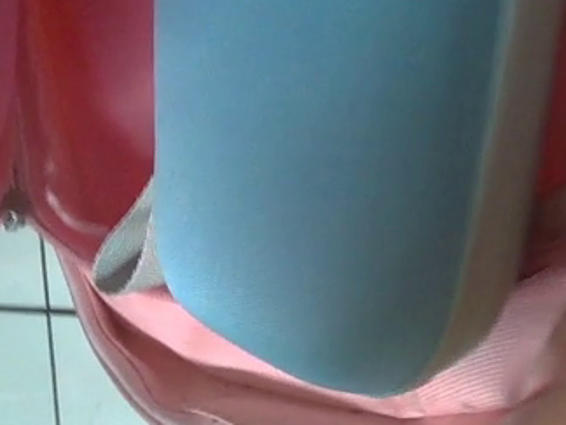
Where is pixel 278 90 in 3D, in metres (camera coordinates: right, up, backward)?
(-0.001, 0.019, -0.108)

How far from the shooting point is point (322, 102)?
104 millimetres

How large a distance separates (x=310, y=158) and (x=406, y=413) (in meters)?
0.065

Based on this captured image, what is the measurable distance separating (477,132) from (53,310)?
1.051 feet

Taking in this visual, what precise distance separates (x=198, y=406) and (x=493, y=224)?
10.5cm

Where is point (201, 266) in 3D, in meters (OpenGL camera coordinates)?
(-0.015, -0.010, -0.124)

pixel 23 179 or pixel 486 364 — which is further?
pixel 23 179

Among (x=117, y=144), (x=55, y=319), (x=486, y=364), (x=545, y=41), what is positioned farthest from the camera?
(x=55, y=319)

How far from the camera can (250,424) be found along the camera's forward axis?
0.166 meters

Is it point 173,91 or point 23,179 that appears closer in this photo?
point 173,91

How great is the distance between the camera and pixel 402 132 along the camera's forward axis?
9.7 cm

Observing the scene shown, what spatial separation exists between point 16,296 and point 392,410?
30.8 centimetres

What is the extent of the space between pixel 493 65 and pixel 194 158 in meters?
0.053

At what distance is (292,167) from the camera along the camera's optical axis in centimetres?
10.8

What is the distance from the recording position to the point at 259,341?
0.119 metres

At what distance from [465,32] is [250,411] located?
110mm

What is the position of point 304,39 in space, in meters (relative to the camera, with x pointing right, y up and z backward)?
(0.003, 0.025, -0.104)

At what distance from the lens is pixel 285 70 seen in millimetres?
107

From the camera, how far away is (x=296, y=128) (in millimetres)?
107

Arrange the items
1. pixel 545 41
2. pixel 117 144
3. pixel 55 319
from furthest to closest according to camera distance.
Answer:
pixel 55 319 → pixel 117 144 → pixel 545 41

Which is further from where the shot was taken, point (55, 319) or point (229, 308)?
point (55, 319)

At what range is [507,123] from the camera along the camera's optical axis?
0.095 m

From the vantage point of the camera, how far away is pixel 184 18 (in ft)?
0.390
